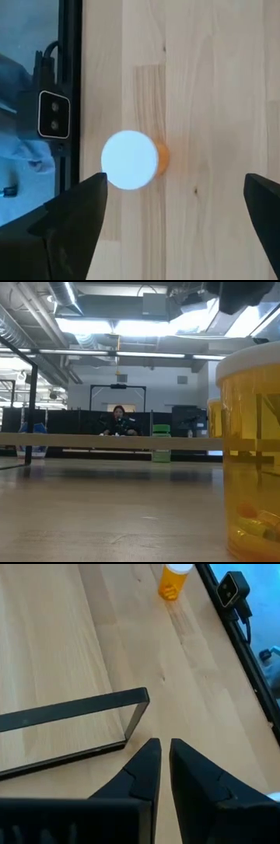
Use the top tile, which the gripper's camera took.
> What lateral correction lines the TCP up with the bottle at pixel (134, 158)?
1.1 inches left
